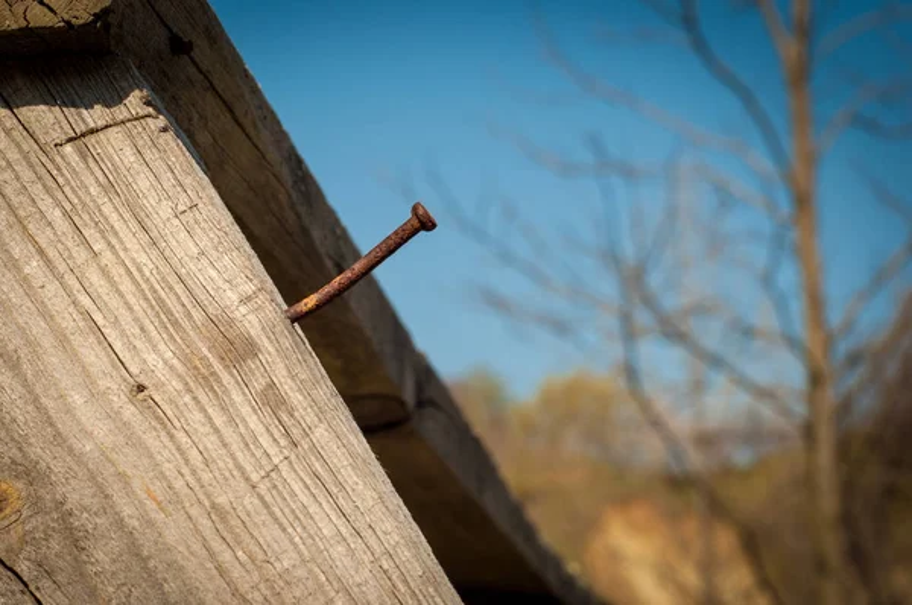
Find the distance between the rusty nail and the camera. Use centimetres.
34.7
